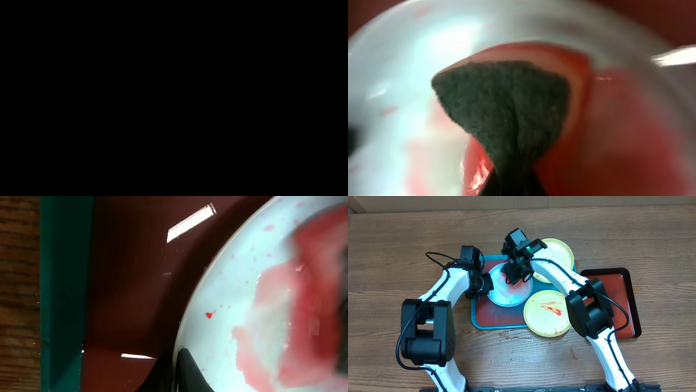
The range offset of point [359, 6] beyond point [607, 148] is 2.8 centimeters.
Between point [660, 24] and point [348, 128], the more distant from the lens is point [348, 128].
Between point [348, 128] and point [607, 148], the distance is 12.9 centimeters.
The range from the camera to point [463, 136] is 11.8 centimeters.
Point [463, 136] and point [672, 191] sit about 8.8 centimeters from each other.
The real-world distance between point [660, 24] and point [359, 6] is approximately 14.3 centimeters.
